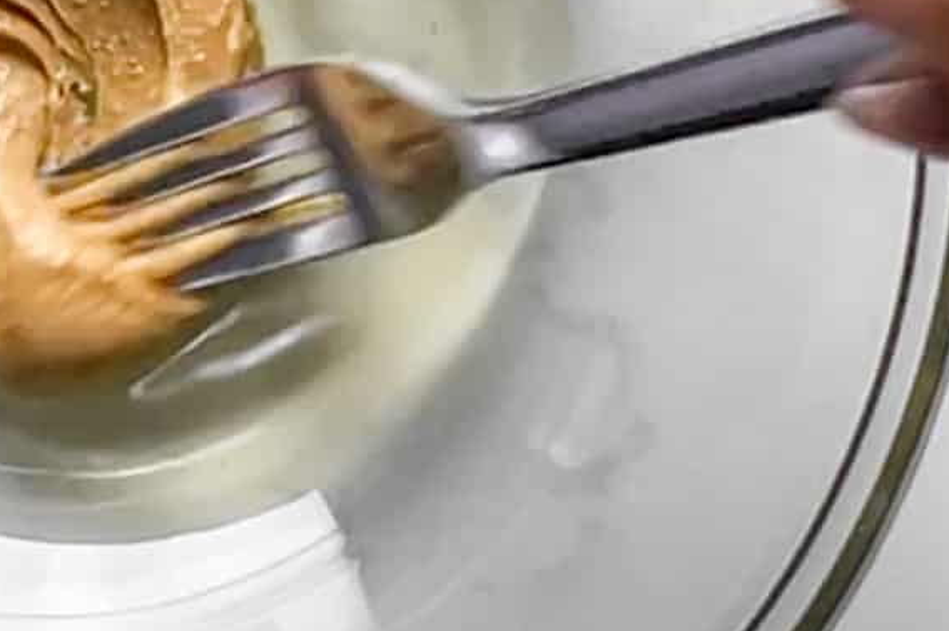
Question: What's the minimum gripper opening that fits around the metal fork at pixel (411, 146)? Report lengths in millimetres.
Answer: 23mm

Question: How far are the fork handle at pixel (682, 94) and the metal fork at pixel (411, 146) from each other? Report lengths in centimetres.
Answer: 7.0cm

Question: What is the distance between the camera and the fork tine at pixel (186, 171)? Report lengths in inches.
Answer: 21.7in

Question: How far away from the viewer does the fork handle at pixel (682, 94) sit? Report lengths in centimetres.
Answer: 45.5cm

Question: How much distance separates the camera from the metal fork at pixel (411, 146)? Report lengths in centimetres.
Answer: 51.9cm

